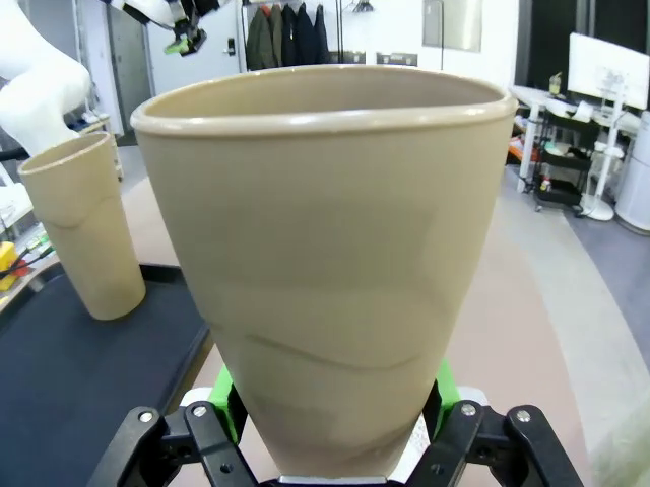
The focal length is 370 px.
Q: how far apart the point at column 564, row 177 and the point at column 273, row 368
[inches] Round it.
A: around 113 inches
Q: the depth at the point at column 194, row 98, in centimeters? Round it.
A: around 9 centimeters
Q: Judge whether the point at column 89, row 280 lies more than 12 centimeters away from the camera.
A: yes
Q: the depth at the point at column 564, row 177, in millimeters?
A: around 2268 millimeters
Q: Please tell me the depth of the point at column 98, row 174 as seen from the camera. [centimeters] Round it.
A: around 24 centimeters
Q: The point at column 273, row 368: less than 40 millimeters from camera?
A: no
